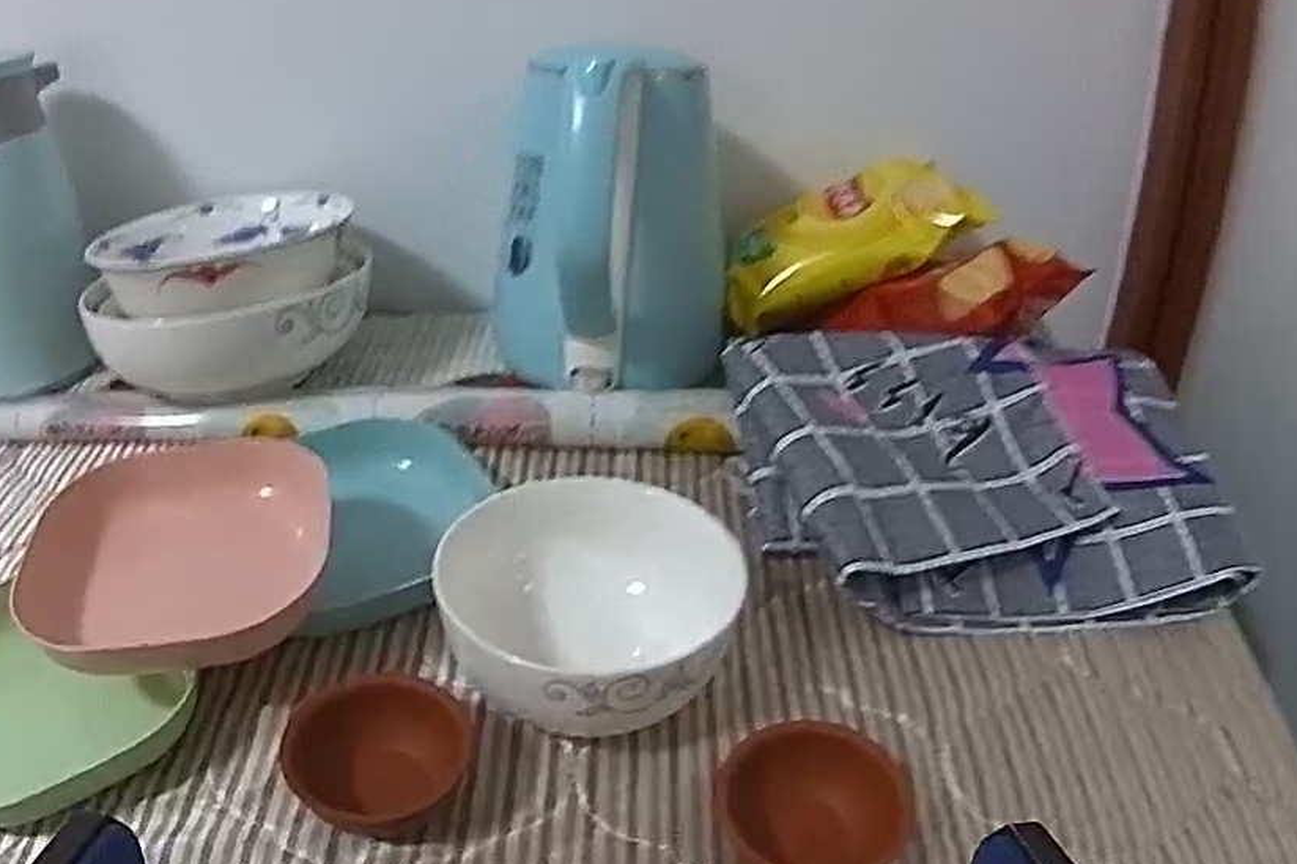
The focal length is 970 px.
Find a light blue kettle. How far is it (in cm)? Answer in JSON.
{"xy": [613, 224], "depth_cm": 47.0}
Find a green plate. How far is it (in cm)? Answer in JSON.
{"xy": [8, 735], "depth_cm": 37.9}
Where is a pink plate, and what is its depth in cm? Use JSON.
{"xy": [175, 557], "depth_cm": 42.9}
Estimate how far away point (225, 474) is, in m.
0.450
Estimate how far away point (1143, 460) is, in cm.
46.5
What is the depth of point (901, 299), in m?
0.553
